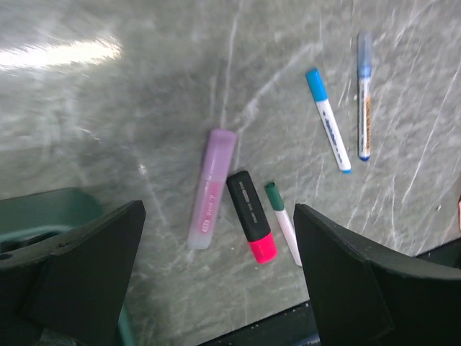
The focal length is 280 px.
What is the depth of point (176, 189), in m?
0.263
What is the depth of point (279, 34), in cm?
25.1
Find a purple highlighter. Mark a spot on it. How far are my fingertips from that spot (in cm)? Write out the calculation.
Where the fingertips would meet: at (218, 208), depth ≈ 14.9 cm
Purple highlighter: at (211, 189), depth ≈ 25.6 cm
Forward = object depth - fingertip depth = 25.6 - 14.9 = 10.7 cm
Right of the fingertips ≈ -1.1 cm
Down from the fingertips ≈ -0.5 cm
Straight-line distance = sqrt(forward^2 + right^2 + down^2) = sqrt(10.7^2 + (-1.1)^2 + (-0.5)^2) = 10.8 cm
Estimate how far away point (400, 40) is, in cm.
29.8
